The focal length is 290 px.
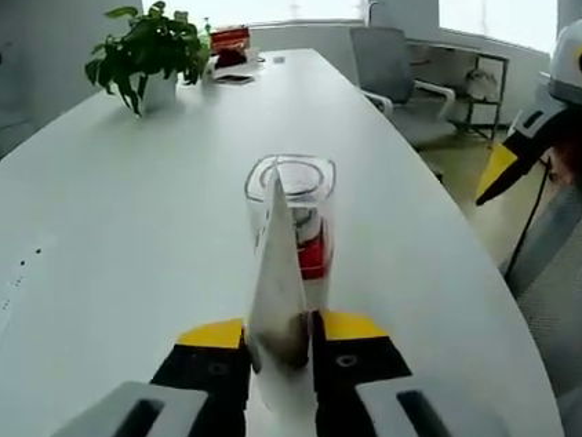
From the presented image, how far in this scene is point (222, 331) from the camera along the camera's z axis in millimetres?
101

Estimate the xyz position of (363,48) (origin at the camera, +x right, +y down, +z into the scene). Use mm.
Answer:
(414, -906, 1360)

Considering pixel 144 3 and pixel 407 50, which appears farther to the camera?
pixel 144 3

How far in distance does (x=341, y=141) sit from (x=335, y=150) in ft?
0.14

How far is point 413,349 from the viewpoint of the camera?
0.22m

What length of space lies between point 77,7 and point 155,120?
218.1 centimetres

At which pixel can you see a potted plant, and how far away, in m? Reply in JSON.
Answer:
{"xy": [148, 51], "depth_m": 0.602}

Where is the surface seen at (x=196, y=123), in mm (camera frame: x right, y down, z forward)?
(-223, -222, 638)

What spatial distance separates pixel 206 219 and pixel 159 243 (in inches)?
2.71

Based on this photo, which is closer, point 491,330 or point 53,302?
point 491,330

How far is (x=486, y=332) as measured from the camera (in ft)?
0.72

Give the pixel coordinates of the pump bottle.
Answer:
[298,212]

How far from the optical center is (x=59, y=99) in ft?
6.32

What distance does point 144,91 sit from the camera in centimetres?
69.2

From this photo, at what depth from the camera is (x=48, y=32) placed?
1.50m

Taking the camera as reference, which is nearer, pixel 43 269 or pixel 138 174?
pixel 43 269

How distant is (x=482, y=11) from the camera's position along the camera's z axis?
1744mm

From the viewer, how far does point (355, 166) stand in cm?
45.7

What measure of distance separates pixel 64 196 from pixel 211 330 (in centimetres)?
50.4
